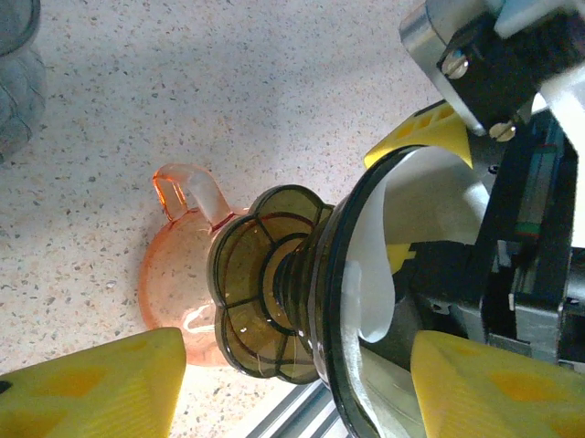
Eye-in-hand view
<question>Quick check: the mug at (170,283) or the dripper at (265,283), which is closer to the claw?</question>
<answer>the dripper</answer>
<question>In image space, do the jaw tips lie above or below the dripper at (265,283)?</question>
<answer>below</answer>
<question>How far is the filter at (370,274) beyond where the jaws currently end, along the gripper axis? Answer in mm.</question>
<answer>12 mm</answer>
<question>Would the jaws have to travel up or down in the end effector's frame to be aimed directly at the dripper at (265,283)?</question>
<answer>down</answer>
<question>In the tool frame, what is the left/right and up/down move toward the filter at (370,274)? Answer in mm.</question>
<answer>20 mm to the right, 16 mm up</answer>
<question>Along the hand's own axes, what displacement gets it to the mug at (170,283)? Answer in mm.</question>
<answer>80 mm to the left, 65 mm down, 111 mm forward</answer>
